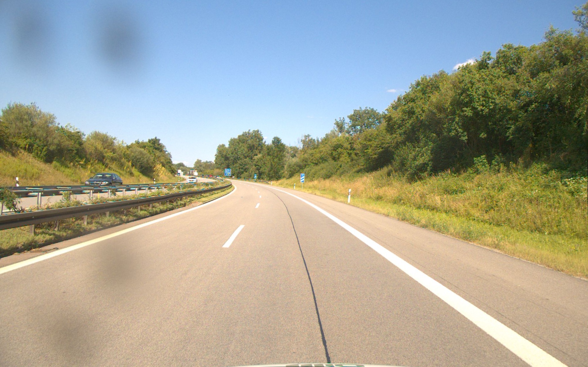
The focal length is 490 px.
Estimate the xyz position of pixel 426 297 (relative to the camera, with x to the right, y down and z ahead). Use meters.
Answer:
(1.72, 1.50, 6.67)

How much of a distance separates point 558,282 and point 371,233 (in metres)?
7.35

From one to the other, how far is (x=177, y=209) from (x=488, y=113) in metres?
18.7

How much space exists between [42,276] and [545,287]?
26.0 ft

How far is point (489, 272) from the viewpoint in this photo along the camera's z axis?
850 centimetres

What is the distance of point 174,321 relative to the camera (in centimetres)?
554

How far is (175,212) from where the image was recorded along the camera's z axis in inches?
977

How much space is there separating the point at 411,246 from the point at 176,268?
576cm

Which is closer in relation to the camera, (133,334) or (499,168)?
(133,334)

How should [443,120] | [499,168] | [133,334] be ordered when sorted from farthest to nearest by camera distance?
[443,120] → [499,168] → [133,334]

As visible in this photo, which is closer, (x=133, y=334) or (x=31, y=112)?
(x=133, y=334)

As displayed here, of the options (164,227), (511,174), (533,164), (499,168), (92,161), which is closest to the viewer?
(164,227)

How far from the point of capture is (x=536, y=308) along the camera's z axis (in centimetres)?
614

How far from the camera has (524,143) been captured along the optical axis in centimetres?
2701

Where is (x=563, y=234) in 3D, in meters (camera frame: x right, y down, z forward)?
(8.39, 1.63, 15.69)

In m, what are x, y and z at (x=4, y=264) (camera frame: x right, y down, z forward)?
(-5.61, 1.53, 9.41)

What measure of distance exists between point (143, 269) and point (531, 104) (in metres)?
24.9

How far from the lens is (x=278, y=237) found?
13.6 meters

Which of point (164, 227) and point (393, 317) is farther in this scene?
point (164, 227)

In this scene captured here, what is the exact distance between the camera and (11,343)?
4.79 meters

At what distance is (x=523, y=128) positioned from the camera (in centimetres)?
2711

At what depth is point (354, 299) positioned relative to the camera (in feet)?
21.2

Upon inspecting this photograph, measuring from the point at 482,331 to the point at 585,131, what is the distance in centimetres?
1720
